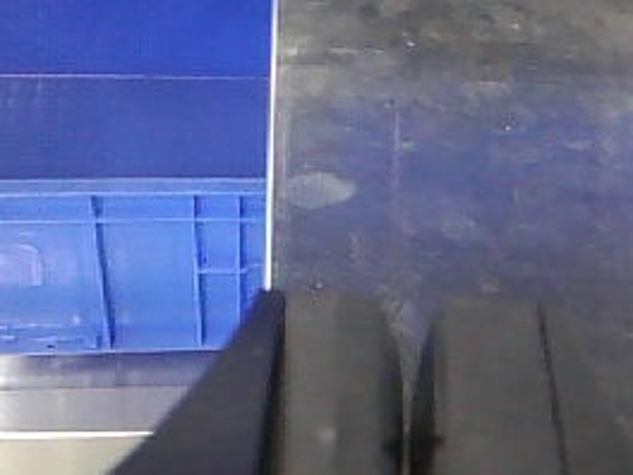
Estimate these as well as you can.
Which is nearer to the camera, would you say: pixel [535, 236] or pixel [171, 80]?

pixel [535, 236]

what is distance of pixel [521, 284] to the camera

approx. 15.0 inches

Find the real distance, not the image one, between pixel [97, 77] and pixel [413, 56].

approx. 26.1 inches

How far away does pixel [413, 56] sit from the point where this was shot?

approx. 18.3 inches

